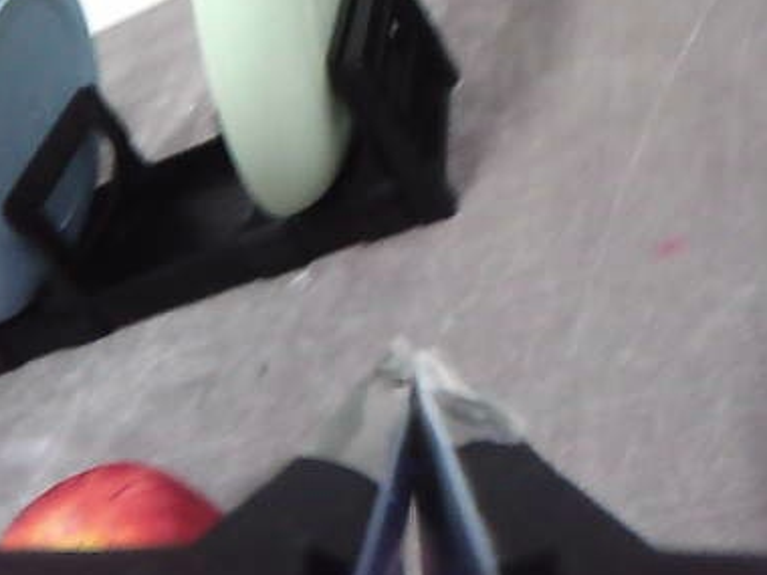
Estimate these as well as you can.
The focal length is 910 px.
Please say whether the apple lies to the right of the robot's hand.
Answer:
Nope
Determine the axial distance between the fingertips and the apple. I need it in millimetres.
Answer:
74 millimetres in the pointing direction.
